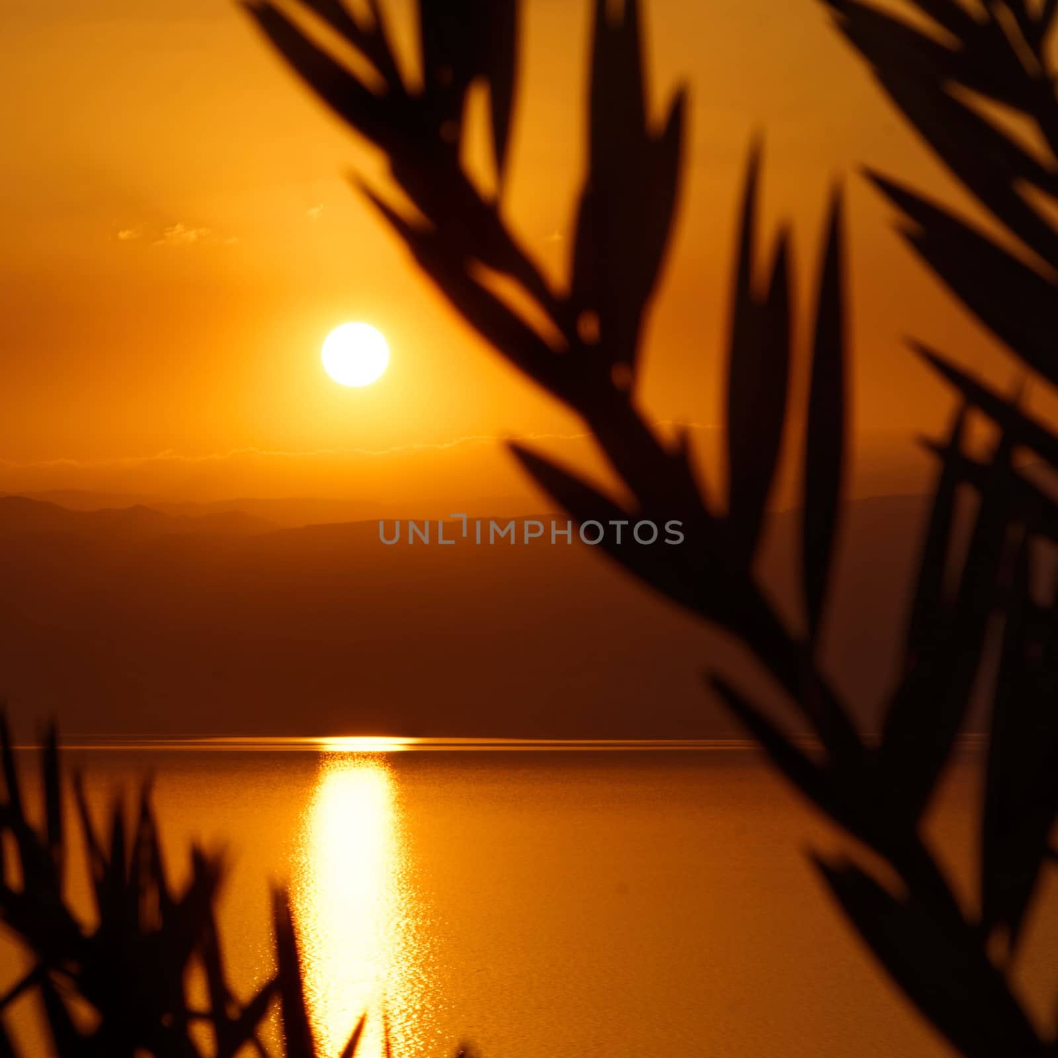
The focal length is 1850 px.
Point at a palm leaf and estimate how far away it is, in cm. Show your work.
Pixel: (824, 426)
Edges: (814, 638), (837, 197)
Size in the image = sqrt((837 - 814)^2 + (638 - 197)^2) = 442 px
True size ≈ 11.0 cm
Distance = focal length * true size / size in the image = 1850 * 11.0 / 442 = 46.0 cm
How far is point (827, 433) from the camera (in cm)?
46.1
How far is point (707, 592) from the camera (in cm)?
44.9
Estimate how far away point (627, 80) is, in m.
0.431
